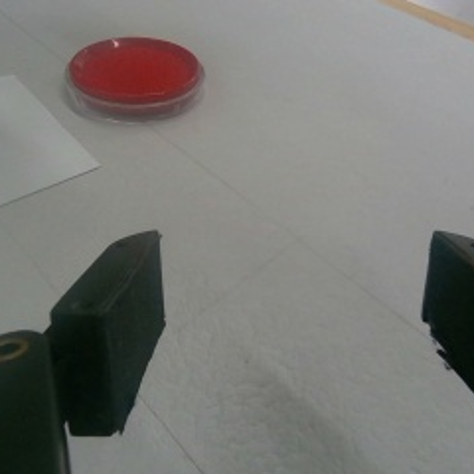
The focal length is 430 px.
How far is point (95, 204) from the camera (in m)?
0.20
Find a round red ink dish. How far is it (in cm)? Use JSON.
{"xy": [135, 76], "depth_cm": 25.0}
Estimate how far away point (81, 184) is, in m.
0.20
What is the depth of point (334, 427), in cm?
13.9
